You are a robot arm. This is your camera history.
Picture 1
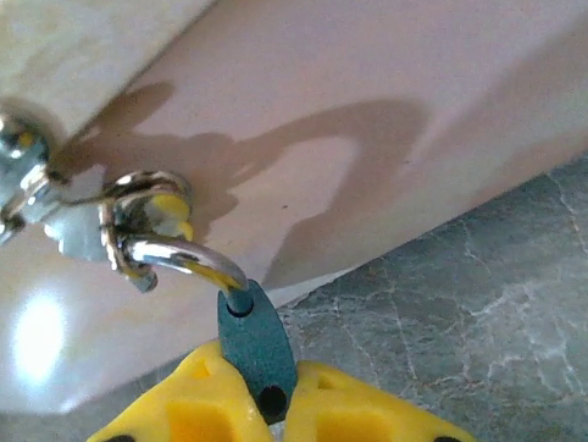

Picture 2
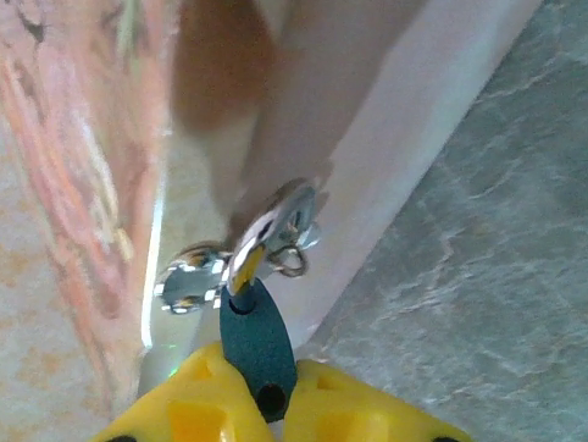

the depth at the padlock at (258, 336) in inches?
about 3.3 in

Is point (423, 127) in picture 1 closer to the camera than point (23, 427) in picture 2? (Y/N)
Y

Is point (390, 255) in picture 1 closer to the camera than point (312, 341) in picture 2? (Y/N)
Y

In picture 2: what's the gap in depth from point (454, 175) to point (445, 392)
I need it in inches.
about 1.1 in

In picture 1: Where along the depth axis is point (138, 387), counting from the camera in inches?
about 6.8 in

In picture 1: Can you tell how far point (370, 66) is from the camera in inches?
about 2.7 in

